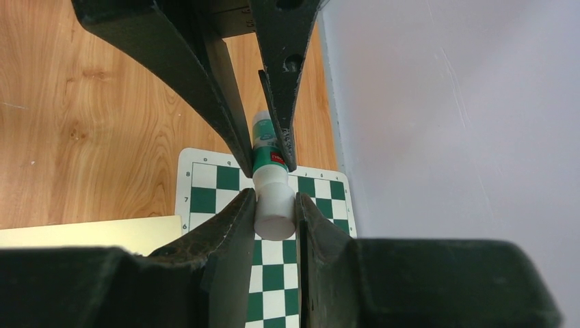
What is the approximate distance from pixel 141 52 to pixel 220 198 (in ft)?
1.186

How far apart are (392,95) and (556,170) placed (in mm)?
267

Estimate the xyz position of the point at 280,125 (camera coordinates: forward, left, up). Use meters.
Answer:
(0.140, 0.003, 0.018)

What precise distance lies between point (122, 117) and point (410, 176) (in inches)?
17.54

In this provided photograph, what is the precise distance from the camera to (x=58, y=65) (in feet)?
1.230

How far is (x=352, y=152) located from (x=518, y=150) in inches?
11.17

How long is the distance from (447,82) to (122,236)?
50.5 cm

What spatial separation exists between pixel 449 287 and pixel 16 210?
1.365 feet

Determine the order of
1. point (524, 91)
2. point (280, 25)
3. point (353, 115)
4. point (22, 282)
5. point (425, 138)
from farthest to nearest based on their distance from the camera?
point (353, 115)
point (425, 138)
point (524, 91)
point (280, 25)
point (22, 282)

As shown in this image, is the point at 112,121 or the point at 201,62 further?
the point at 112,121

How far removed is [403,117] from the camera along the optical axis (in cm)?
51.0

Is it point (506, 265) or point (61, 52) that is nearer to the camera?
point (506, 265)

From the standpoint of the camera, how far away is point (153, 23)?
79 millimetres

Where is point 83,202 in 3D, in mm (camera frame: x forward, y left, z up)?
(344, 241, -48)

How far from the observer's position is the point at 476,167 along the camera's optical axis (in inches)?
15.84

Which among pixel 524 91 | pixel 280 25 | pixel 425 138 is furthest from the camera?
pixel 425 138

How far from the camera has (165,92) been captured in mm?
442

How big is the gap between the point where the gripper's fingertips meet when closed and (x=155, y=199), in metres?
0.294

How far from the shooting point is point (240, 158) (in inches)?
6.17

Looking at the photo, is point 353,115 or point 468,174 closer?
point 468,174

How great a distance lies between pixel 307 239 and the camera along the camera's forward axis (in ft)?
0.293

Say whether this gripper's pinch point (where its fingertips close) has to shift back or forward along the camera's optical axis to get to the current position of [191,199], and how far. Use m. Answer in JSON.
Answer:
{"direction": "forward", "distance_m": 0.263}

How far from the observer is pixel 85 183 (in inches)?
13.82

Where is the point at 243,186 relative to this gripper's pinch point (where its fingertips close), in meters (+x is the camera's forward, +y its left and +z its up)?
(0.314, 0.062, -0.020)

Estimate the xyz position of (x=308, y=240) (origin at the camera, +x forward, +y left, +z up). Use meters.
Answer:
(0.087, -0.006, -0.023)

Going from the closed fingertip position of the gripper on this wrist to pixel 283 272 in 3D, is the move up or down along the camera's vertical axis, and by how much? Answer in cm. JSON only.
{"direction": "down", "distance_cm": 15.3}

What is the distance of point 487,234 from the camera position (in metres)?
0.381
